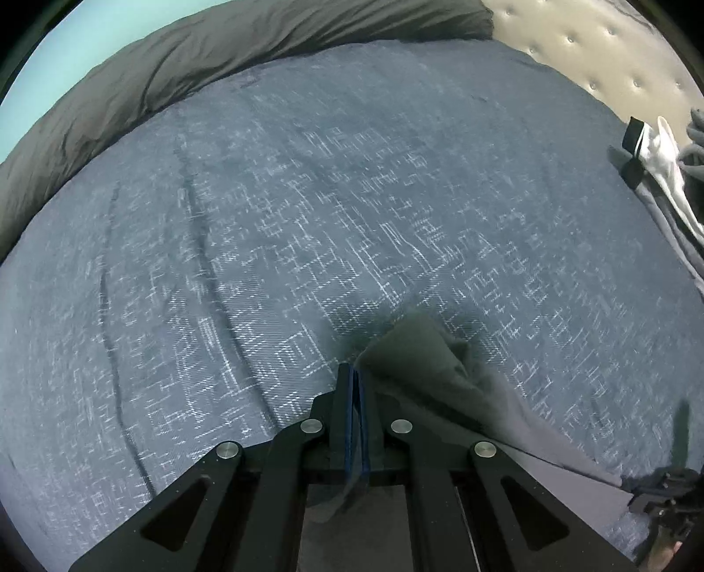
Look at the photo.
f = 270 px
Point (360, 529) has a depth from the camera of 10.6 centimeters.
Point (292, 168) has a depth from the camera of 21.9 centimeters.
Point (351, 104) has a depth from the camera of 27.2 centimeters.
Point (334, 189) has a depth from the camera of 20.5 centimeters.
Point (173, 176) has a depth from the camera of 23.1 centimeters.
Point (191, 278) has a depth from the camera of 17.3 centimeters.
